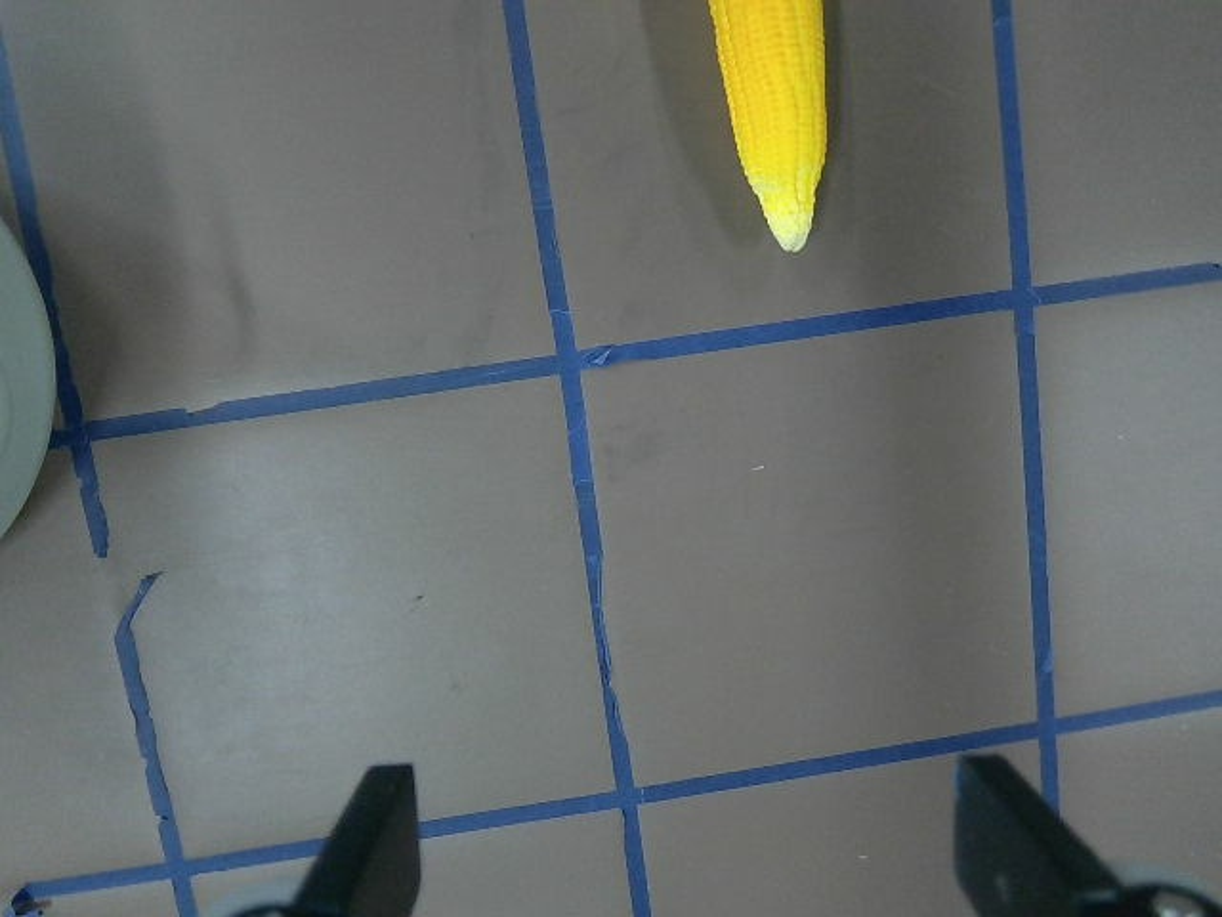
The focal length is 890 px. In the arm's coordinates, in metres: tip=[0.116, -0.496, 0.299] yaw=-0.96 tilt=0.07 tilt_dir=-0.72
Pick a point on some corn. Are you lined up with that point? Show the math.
Corn: pixel (770, 39)
Where the gripper would land: (603, 521)
Offset right in the image ≈ 0.077 m
Offset up in the image ≈ 0.221 m
Image right, in the arm's axes = (cos(yaw), sin(yaw)) = (cos(-0.96), sin(-0.96)) = (0.574, -0.819)
Image up, in the arm's axes = (-sin(yaw), cos(yaw)) = (0.819, 0.574)
Move = offset right * image right + offset up * image up = 0.077 * (0.574, -0.819) + 0.221 * (0.819, 0.574) = (0.225, 0.064) m
Goal = tip + move = (0.116, -0.496) + (0.225, 0.064) = (0.341, -0.432) m
Length of the move = sqrt(0.225^2 + 0.064^2) = 0.234 m
Lined up (within 0.02 m)? 0.234 >= 0.02, so no
